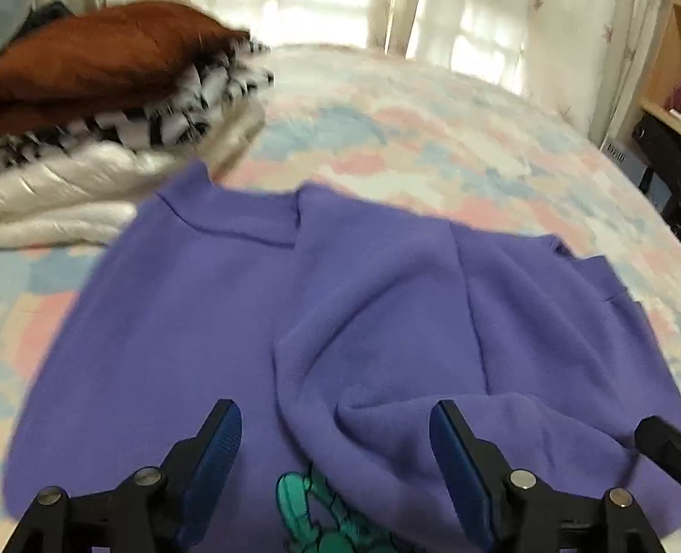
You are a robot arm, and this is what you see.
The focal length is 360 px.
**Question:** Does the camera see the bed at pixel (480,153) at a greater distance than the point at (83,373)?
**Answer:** yes

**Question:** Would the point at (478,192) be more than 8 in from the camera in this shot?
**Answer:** yes

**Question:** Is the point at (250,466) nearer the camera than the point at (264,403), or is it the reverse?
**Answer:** the point at (250,466)

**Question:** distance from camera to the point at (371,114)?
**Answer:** 21.2 in

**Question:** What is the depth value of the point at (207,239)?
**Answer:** 9.6 in

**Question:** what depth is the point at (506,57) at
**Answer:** 40.3 in

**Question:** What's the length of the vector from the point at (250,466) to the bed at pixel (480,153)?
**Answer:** 20.9 in

